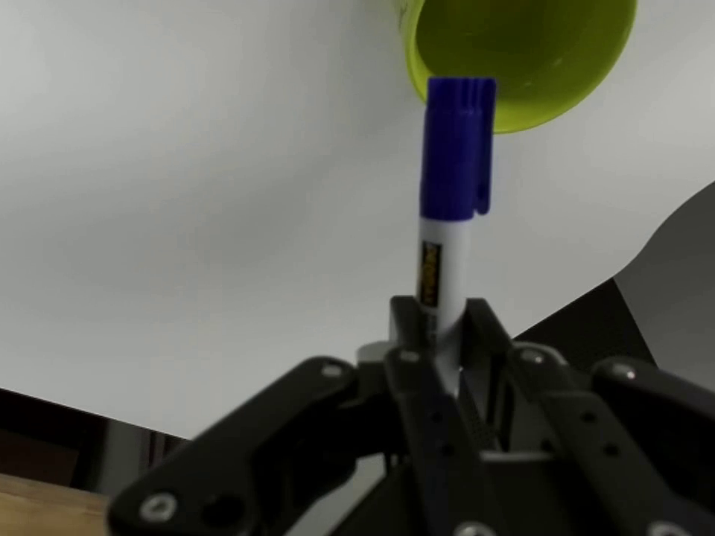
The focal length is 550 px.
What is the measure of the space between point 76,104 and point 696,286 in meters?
0.761

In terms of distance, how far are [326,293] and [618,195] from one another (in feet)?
0.777

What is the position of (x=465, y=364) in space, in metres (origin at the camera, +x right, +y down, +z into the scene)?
(0.031, 0.028, 0.159)

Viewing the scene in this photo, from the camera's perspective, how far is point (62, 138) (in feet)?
1.119

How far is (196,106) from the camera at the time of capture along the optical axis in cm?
33.1

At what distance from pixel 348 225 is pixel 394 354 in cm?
28.5

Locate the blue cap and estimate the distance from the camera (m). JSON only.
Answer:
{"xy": [456, 148], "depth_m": 0.144}

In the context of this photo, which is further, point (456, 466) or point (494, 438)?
point (494, 438)

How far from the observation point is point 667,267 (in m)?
0.776

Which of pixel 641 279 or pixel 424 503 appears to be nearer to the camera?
pixel 424 503

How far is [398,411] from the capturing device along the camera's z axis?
101 millimetres

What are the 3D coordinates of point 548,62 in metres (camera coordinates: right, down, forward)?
(0.089, -0.096, 0.258)

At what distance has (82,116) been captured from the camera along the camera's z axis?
13.03 inches

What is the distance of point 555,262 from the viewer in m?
0.452

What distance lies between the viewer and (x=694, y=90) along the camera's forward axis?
344 mm

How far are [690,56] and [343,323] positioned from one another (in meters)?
0.320

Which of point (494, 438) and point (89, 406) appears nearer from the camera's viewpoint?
point (494, 438)

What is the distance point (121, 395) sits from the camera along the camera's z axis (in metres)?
0.568
